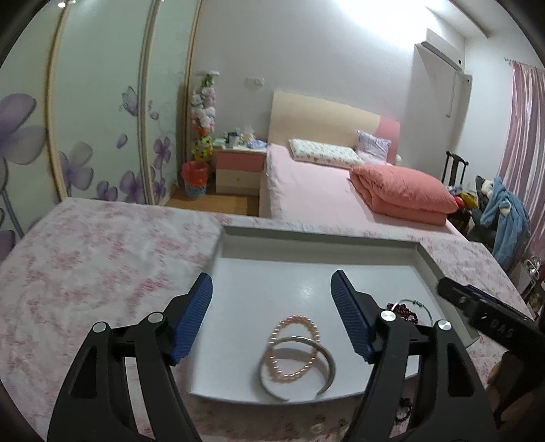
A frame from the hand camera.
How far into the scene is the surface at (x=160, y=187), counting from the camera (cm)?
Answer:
The surface at (x=160, y=187) sits about 161.7 cm away.
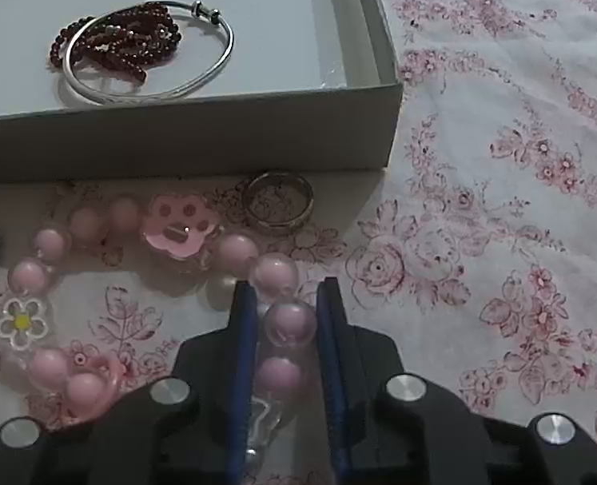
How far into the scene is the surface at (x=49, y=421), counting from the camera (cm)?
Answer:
The surface at (x=49, y=421) sits about 11.4 cm away.
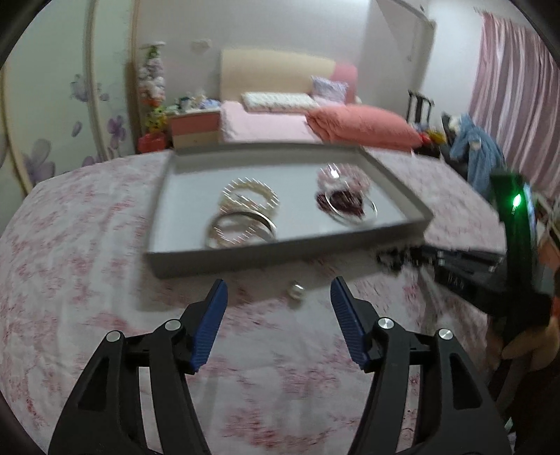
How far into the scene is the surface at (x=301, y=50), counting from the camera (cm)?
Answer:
The surface at (x=301, y=50) sits about 165.9 cm away.
